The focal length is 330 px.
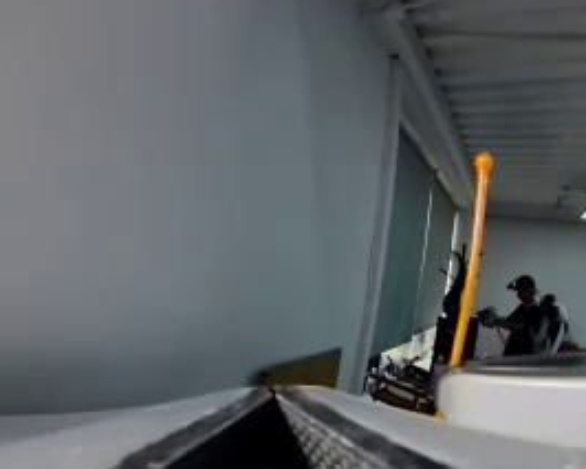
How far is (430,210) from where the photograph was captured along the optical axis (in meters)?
3.329

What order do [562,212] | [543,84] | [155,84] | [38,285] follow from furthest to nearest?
[562,212] > [543,84] > [155,84] > [38,285]

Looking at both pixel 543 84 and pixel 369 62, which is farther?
pixel 543 84

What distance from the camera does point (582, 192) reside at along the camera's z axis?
137.43 inches

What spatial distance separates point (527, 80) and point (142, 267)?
8.722 ft

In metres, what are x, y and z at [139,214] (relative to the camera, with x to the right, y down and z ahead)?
(-0.335, -0.044, 0.685)

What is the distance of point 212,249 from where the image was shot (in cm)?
86.0

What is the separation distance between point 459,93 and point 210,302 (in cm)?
252.2

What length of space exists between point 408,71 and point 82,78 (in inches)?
77.68

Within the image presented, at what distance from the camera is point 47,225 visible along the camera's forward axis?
0.528 meters

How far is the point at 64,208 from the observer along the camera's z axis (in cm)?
55.3

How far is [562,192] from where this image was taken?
3678mm

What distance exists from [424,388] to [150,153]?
1.845 m

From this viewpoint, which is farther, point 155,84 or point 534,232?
point 534,232

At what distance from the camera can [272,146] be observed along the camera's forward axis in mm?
1017

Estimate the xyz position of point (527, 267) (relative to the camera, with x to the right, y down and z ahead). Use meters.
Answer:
(3.203, 0.450, 4.035)

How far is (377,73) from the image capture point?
164.8cm
